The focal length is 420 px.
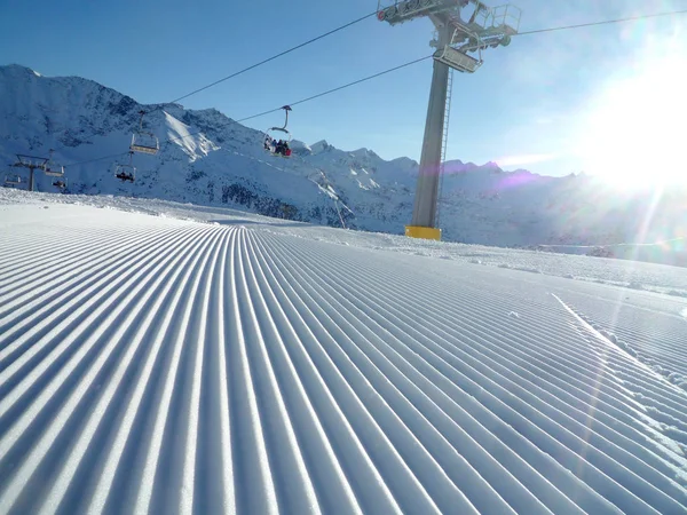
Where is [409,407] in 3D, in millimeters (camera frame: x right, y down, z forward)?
(434, 991, 2742)

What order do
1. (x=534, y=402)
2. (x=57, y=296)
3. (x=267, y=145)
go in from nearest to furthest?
(x=534, y=402)
(x=57, y=296)
(x=267, y=145)

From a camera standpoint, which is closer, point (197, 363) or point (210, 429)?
point (210, 429)

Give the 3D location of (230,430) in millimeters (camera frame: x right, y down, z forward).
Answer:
(-572, 880, 2113)

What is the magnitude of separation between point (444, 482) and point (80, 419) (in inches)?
69.8

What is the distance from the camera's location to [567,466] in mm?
2418

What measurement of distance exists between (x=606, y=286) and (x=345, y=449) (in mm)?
12346

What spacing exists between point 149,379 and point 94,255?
4200 mm

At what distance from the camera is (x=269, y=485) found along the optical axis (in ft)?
5.79

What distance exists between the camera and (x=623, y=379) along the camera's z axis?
3934mm

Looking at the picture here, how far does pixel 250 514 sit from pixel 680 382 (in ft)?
14.5

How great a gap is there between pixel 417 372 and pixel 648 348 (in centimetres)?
375

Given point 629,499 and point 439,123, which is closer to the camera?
point 629,499

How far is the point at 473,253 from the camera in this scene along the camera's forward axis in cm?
1850

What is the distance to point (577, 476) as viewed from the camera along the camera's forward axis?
2322mm

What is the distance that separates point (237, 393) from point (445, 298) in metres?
4.88

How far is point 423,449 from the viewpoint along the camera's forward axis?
2.29m

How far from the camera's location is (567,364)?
165 inches

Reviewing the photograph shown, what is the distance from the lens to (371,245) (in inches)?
722

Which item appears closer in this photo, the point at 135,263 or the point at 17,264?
the point at 17,264

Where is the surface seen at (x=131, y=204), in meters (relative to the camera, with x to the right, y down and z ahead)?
(-11.71, -2.93, 22.95)

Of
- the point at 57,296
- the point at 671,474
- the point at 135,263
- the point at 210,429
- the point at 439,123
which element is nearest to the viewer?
the point at 210,429

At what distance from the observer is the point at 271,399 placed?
253cm
